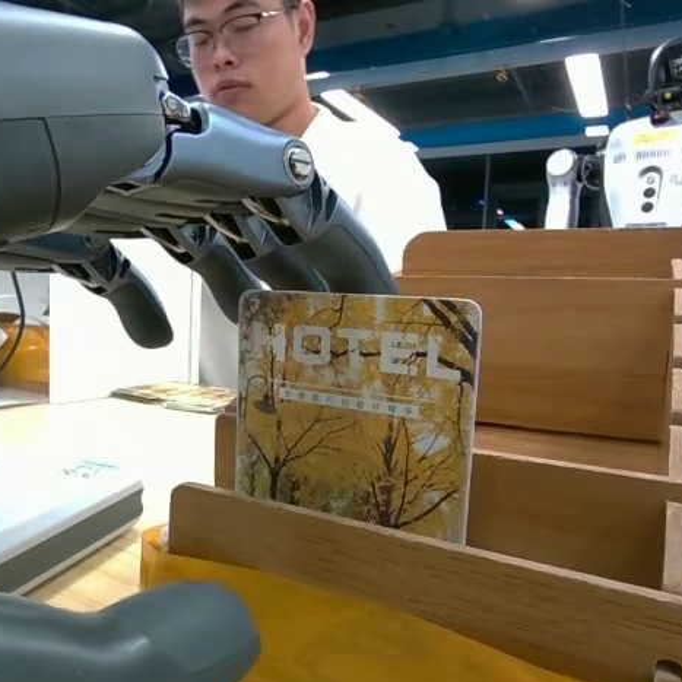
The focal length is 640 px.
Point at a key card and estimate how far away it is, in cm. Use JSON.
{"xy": [358, 414], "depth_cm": 12.4}
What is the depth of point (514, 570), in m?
0.100
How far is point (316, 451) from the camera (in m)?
0.129
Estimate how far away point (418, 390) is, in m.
0.119
